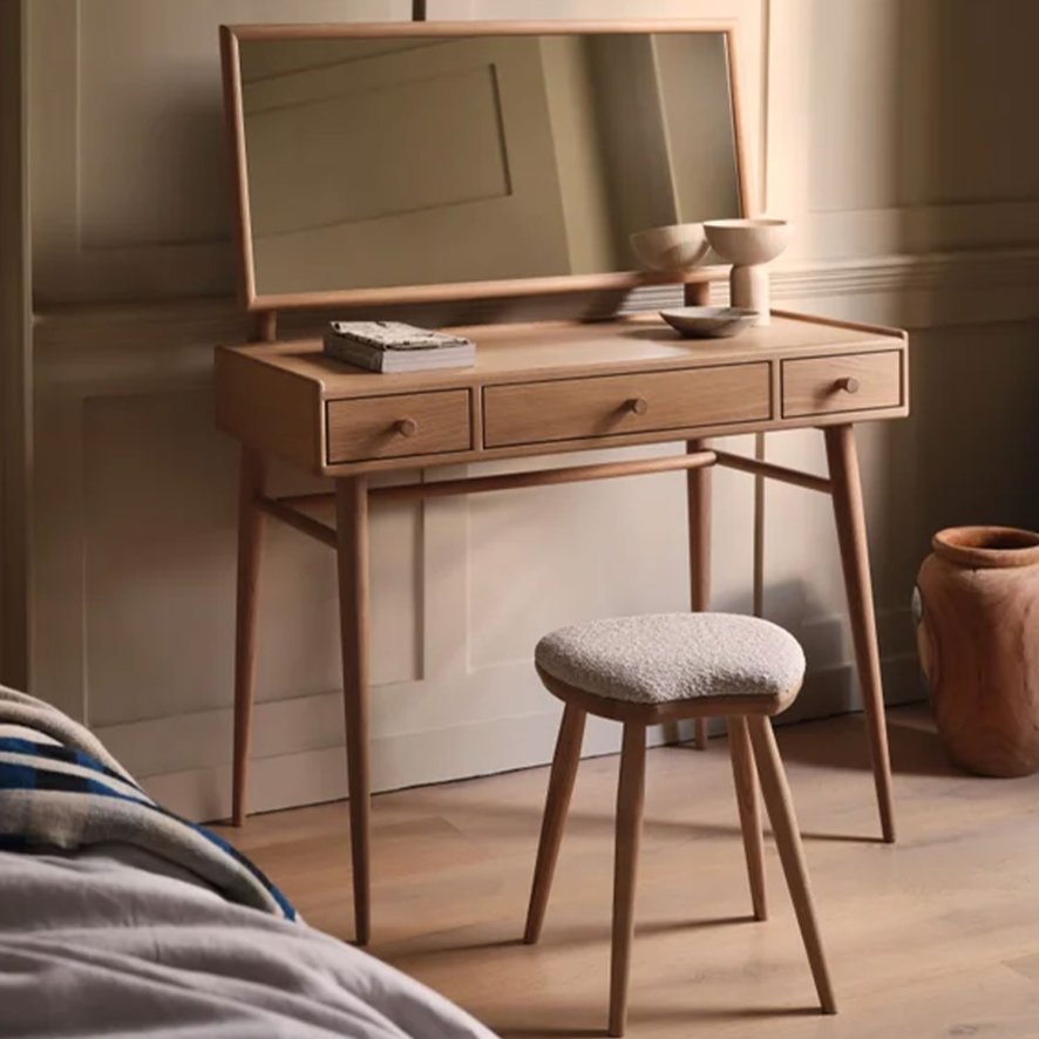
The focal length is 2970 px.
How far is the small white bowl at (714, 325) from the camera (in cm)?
499.4
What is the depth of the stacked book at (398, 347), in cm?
450.1
